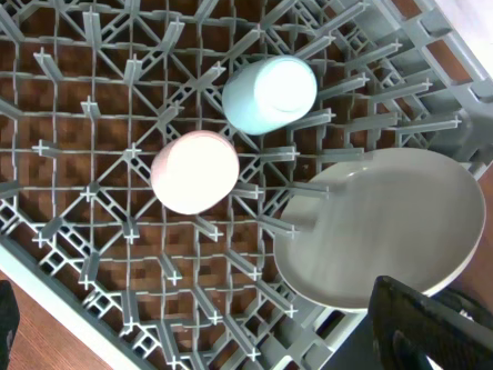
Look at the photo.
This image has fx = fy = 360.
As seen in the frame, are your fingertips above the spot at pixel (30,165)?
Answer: no
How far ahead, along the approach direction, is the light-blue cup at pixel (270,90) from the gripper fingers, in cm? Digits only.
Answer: 23
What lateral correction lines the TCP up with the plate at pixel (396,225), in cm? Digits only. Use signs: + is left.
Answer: -19
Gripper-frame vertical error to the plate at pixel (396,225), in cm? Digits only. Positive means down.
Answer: 13
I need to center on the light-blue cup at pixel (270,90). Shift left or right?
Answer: right
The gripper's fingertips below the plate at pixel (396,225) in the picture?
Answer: yes
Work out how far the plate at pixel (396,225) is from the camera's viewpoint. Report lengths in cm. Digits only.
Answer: 35
